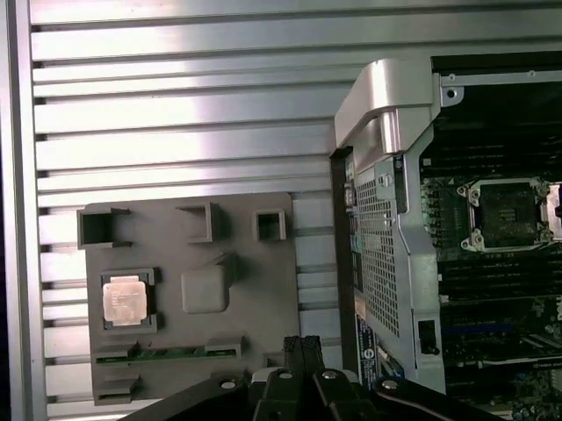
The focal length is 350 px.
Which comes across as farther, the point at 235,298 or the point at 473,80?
the point at 235,298

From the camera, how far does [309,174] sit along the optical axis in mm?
376

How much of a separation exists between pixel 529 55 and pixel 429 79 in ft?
0.21

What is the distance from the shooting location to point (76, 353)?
36.5 centimetres

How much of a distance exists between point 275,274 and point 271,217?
6.6 centimetres

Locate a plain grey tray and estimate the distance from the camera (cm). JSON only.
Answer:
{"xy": [255, 288], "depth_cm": 36.5}

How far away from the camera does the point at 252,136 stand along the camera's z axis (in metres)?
0.38

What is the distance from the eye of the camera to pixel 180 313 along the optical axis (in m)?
0.36

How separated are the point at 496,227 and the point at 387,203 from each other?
7.61 inches

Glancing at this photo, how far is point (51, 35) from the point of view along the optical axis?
0.38m

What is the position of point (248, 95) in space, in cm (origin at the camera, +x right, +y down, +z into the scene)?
(-3.4, -13.0, 37.7)

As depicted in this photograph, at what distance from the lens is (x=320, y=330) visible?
0.37 meters

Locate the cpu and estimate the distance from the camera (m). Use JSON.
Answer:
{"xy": [124, 300], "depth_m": 0.347}

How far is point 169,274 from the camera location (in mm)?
364

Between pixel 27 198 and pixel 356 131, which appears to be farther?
pixel 27 198

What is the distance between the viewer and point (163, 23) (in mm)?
377

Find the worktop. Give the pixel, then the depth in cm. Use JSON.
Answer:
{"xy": [176, 106], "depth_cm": 37.5}

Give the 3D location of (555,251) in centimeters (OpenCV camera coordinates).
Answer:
(28.8, 3.8, 35.9)

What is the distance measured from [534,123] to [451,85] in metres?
0.21
